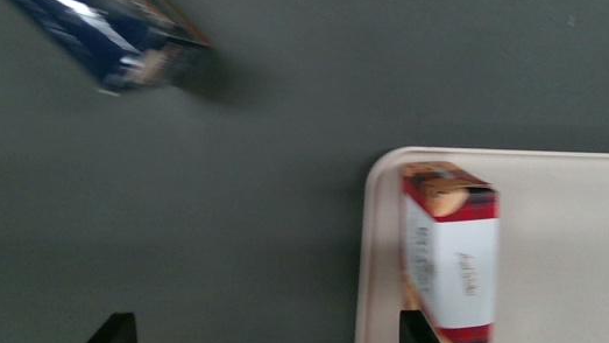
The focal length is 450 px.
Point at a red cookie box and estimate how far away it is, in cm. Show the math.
Location: (453, 263)
Endpoints: (450, 163), (450, 341)
Span in pixels = 341 − 163 = 178 px
Actual span ≈ 12.0 cm
Depth = focal length × actual span / span in pixels = 450 × 12.0 / 178 = 30.3 cm
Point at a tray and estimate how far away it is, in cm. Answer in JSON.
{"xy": [574, 267], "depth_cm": 37.6}
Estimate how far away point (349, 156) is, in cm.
35.4
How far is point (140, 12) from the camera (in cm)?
24.4
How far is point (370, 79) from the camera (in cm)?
34.0
